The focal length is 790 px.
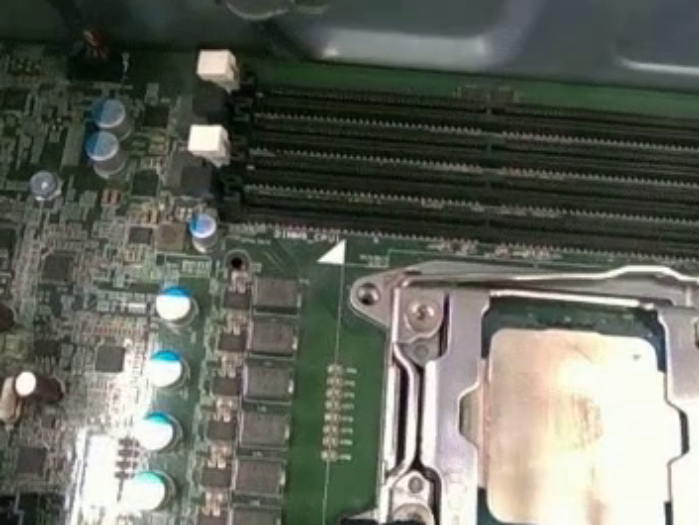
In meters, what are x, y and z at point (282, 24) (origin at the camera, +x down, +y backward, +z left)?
(-0.061, -0.200, 0.017)

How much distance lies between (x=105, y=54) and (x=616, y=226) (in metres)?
0.134

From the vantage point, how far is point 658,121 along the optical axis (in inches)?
7.97

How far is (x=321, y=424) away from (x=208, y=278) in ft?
0.144

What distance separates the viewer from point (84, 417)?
177mm

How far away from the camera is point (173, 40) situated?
0.672ft

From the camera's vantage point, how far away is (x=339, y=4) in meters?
0.194

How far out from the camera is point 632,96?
0.206 m

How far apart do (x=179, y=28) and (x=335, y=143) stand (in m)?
0.050

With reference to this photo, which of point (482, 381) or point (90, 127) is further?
point (90, 127)

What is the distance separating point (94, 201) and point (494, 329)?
102 millimetres

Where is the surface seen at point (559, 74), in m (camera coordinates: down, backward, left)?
(-0.050, -0.208, -0.055)

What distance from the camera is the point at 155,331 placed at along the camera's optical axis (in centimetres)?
18.3

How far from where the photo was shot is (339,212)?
0.192 metres

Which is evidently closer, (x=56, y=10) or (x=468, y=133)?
(x=56, y=10)

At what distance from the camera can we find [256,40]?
204 millimetres

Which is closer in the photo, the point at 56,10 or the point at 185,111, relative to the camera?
the point at 56,10

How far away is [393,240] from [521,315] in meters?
0.035

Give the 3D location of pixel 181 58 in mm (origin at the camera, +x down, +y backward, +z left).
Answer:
(-54, -205, 44)

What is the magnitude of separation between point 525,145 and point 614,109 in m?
0.027

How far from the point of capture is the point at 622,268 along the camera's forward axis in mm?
188
